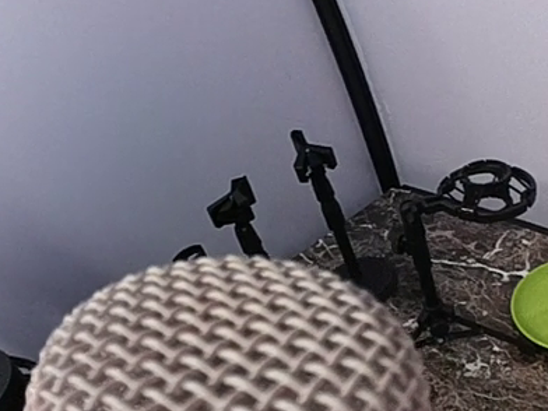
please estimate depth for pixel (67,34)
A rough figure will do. 24 inches
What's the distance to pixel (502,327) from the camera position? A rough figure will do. 20 inches
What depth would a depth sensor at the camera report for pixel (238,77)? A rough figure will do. 30 inches
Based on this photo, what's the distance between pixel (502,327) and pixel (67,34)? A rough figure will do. 27 inches
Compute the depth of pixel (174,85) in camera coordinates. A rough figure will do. 28 inches
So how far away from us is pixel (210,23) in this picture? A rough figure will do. 28 inches
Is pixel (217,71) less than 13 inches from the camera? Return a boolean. false
